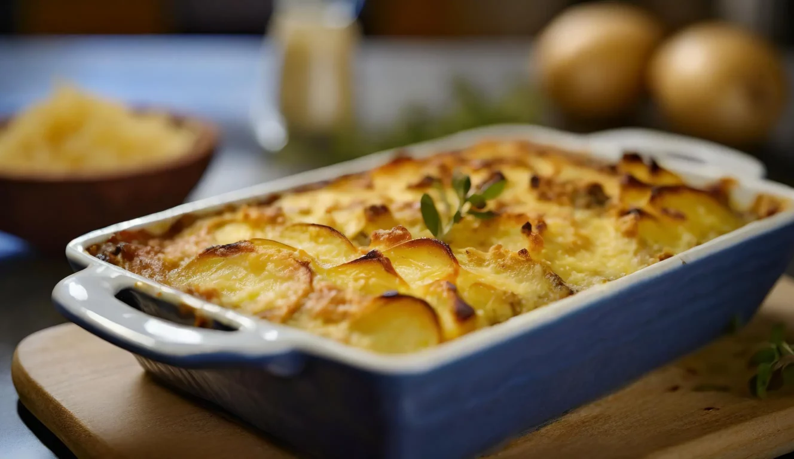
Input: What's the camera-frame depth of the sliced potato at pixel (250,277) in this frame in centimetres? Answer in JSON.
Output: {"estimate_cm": 48.5}
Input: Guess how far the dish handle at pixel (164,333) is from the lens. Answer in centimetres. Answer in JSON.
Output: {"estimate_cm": 43.3}
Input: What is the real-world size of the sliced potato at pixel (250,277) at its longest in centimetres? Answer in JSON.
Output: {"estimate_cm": 4.9}
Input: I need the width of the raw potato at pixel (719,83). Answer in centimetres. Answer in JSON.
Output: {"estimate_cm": 6.9}
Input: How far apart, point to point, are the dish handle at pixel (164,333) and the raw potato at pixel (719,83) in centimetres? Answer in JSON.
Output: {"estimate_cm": 47.7}
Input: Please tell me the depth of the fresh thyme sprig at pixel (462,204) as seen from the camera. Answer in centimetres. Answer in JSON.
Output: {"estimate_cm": 53.4}
